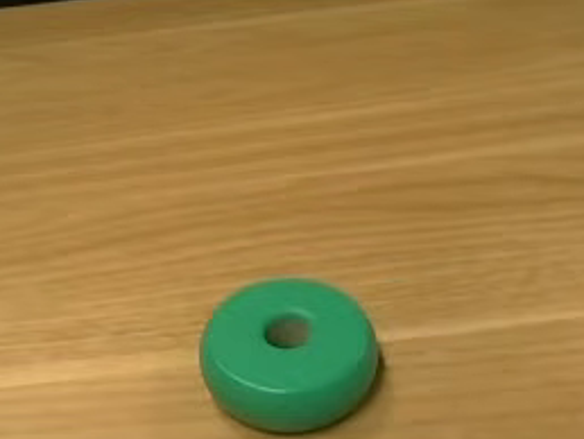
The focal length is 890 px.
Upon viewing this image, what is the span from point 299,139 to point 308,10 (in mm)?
154

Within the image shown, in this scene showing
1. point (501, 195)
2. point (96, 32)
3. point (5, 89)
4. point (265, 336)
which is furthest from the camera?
point (96, 32)

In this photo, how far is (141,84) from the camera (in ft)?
1.57

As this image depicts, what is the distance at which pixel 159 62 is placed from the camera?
502 millimetres

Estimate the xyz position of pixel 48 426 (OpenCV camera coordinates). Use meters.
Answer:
(-0.079, 0.067, 0.288)

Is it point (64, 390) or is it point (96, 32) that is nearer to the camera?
point (64, 390)

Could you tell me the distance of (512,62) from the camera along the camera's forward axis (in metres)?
0.48

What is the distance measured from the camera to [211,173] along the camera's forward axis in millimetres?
406

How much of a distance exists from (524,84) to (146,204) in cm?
20.7

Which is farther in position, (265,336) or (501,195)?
(501,195)

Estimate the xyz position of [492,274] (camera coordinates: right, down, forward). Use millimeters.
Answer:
(74, 20, 343)

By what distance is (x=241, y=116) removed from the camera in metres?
0.45

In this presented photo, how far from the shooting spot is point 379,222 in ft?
1.22

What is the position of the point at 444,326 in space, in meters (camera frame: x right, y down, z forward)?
(0.053, 0.037, 0.321)

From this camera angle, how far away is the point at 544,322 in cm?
32.2

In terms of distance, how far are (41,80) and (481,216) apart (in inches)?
10.23

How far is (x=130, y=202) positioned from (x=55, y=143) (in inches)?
2.74

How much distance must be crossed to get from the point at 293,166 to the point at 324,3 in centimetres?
19.1

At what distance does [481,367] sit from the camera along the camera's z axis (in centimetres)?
30.5

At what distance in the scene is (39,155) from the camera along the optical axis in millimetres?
425

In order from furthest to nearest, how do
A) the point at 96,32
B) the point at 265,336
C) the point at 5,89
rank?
the point at 96,32
the point at 5,89
the point at 265,336
